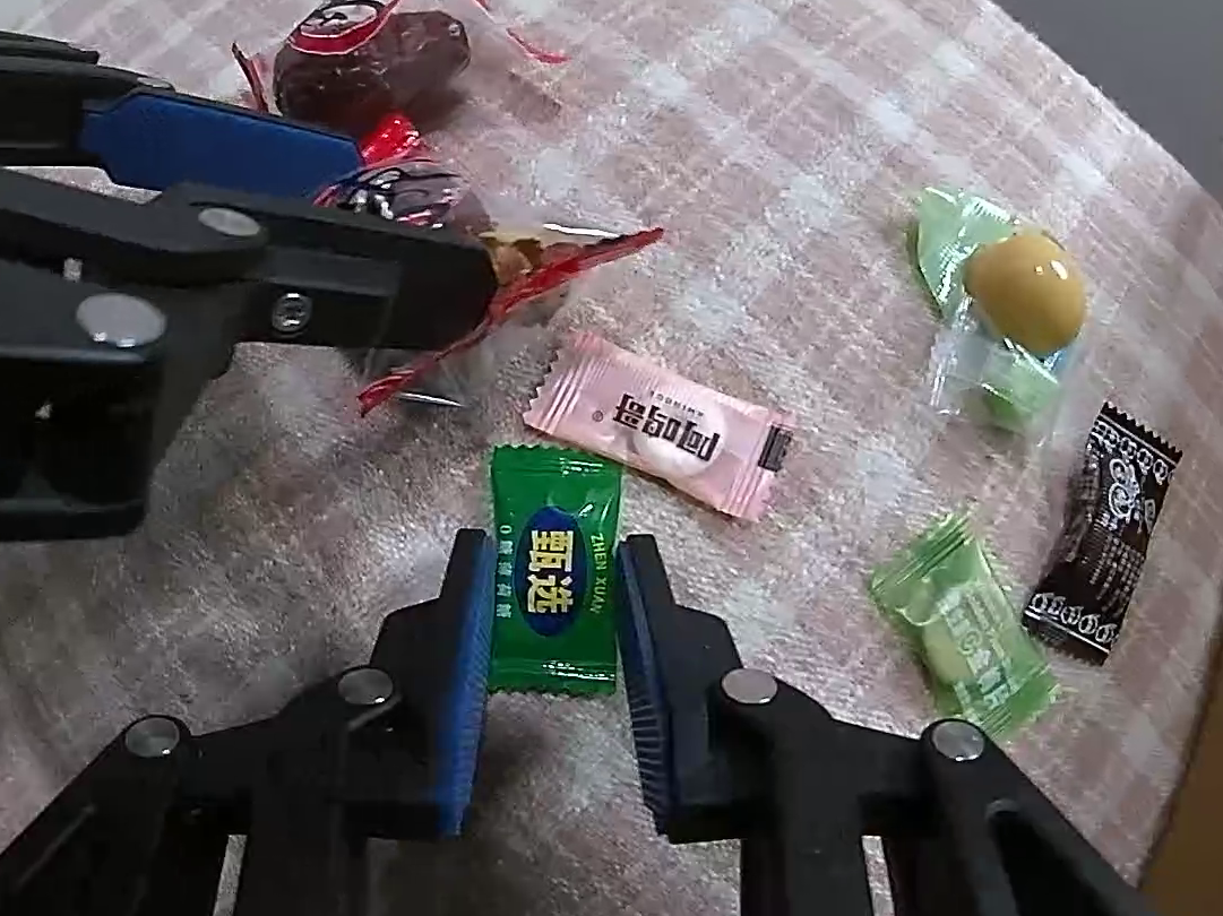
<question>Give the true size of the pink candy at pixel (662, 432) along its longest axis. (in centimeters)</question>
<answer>4.9 cm.</answer>
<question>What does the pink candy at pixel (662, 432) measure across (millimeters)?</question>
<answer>20 mm.</answer>
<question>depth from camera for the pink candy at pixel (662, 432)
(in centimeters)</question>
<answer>13.0 cm.</answer>
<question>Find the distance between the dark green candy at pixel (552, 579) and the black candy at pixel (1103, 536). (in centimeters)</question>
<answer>11.3 cm.</answer>
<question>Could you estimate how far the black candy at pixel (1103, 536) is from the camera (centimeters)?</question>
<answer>10.6 cm.</answer>
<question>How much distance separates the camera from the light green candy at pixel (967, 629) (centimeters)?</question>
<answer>10.9 cm.</answer>
